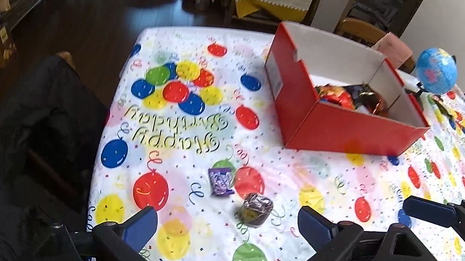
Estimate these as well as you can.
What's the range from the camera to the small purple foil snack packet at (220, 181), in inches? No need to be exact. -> around 12 inches
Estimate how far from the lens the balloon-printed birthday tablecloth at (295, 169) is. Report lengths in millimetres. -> around 340 millimetres
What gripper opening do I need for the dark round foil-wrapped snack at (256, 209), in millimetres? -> around 34 millimetres
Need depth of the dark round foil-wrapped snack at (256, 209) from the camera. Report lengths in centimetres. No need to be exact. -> around 27 centimetres
